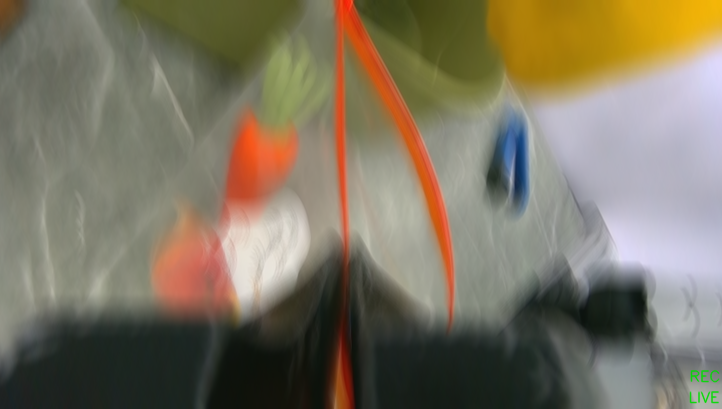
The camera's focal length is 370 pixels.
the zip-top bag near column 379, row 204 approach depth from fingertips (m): 0.201
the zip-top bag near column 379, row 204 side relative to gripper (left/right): right
